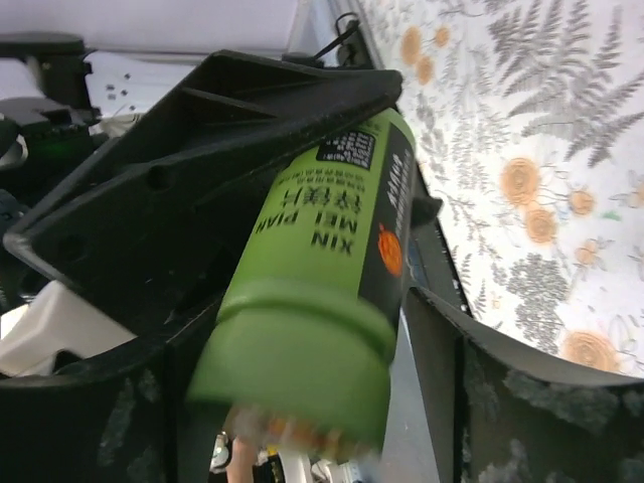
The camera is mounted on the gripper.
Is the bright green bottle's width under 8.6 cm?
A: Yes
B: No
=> A
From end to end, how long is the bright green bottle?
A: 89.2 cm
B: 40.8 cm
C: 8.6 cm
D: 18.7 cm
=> C
